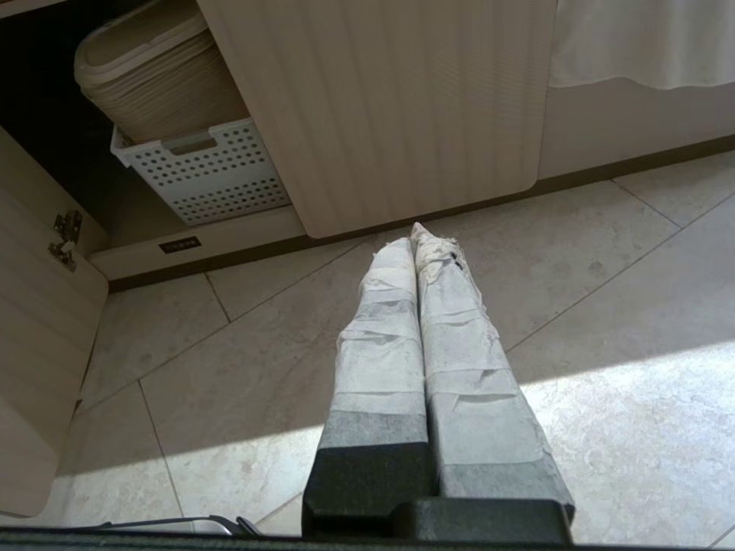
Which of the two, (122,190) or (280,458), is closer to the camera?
(280,458)

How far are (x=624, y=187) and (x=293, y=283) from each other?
0.626 metres

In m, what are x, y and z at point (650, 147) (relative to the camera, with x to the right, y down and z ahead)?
(0.487, -0.221, 0.831)

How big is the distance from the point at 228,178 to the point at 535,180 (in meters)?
0.531

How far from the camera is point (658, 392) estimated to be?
0.671m

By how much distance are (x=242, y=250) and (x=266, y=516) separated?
470 millimetres

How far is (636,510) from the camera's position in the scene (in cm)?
59.7

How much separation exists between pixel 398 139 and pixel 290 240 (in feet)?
1.008

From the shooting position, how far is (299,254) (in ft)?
3.114

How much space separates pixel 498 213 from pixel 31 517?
3.001 ft

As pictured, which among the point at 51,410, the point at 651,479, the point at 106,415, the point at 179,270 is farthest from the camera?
the point at 179,270

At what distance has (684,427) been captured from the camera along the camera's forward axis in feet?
2.094

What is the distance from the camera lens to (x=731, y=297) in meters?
0.724

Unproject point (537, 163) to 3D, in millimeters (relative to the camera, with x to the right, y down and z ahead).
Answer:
(282, -186, 809)

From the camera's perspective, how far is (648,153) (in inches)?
33.28

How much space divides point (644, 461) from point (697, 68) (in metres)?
0.545

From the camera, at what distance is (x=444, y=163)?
787 millimetres

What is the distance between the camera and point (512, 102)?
2.304ft

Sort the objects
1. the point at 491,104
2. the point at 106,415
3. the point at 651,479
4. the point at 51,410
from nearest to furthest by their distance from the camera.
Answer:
the point at 651,479, the point at 491,104, the point at 51,410, the point at 106,415

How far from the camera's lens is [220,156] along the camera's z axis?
2.662 feet

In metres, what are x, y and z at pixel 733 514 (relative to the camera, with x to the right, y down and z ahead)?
(0.438, 0.287, 0.574)

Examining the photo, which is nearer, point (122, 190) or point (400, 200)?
point (400, 200)
